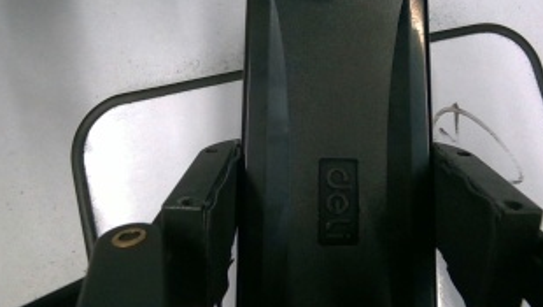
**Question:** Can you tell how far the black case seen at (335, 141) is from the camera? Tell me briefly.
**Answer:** It's about 3.3 inches away.

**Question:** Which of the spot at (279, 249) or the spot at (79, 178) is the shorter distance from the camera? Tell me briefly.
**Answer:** That would be the spot at (279, 249).

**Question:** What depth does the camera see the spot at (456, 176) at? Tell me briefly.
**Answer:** It's roughly 3.0 inches from the lens.

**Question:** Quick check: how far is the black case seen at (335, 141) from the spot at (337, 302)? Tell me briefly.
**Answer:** Best guess: 1.3 inches.

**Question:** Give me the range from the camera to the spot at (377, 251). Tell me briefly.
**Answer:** Maybe 3.2 inches.

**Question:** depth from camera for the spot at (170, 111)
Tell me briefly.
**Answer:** The spot at (170, 111) sits about 4.9 inches away.

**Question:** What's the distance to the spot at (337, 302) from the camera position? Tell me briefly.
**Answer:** Its depth is about 3.1 inches.

